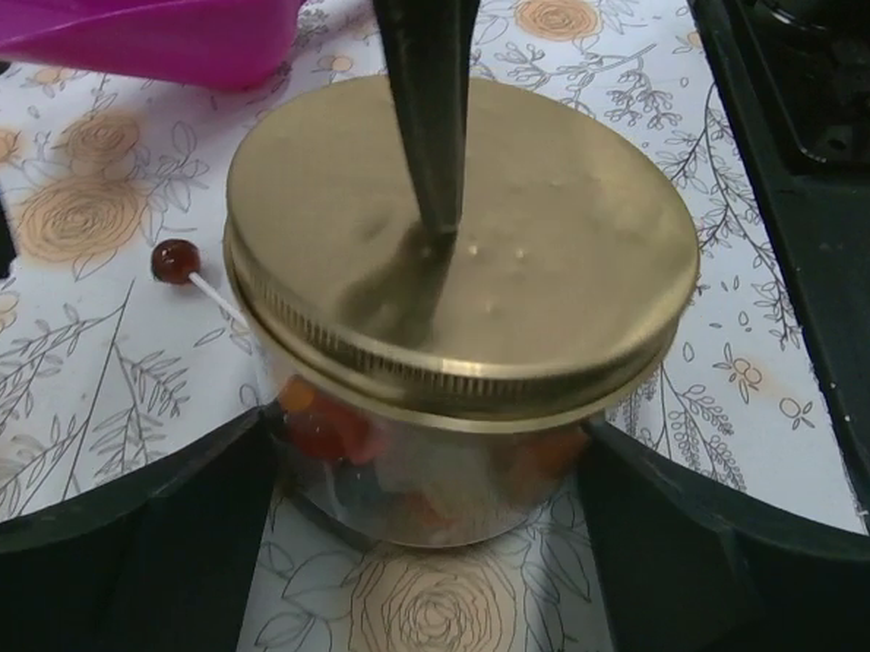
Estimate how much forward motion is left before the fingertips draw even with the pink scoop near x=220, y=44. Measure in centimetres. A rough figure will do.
13 cm

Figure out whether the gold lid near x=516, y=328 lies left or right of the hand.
right

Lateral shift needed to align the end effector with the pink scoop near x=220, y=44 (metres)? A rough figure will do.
left by 0.07 m

